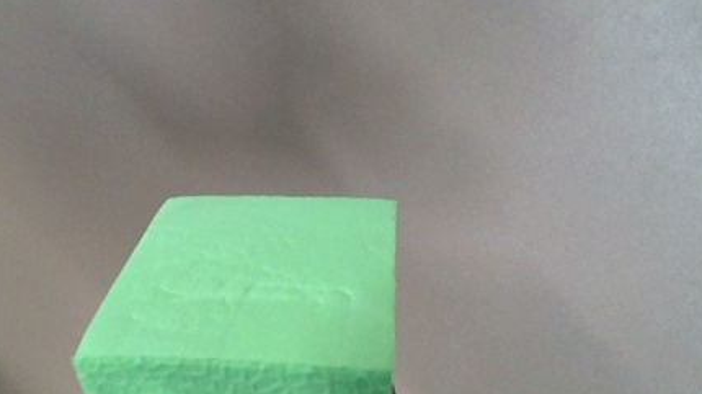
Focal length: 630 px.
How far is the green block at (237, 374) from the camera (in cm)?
11.3
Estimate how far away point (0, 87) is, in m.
0.340
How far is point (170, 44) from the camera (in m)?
0.303
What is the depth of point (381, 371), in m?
0.105
